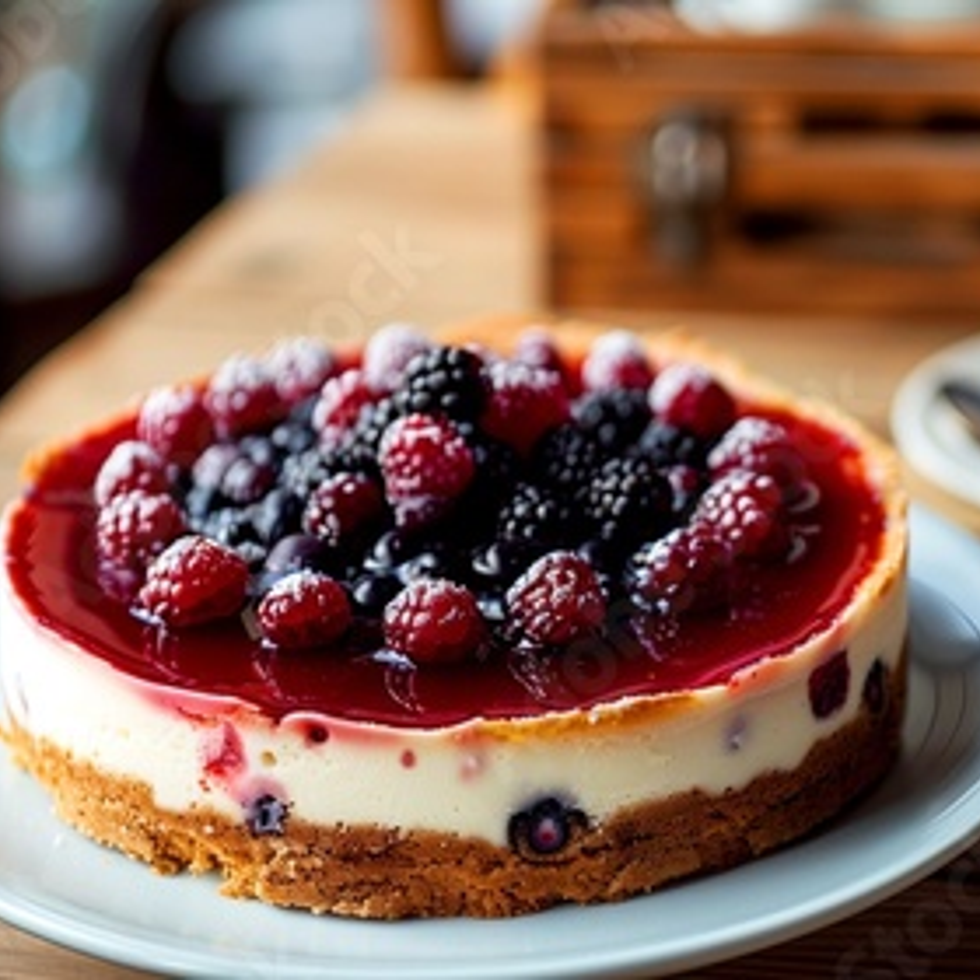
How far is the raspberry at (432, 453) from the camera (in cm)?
79.3
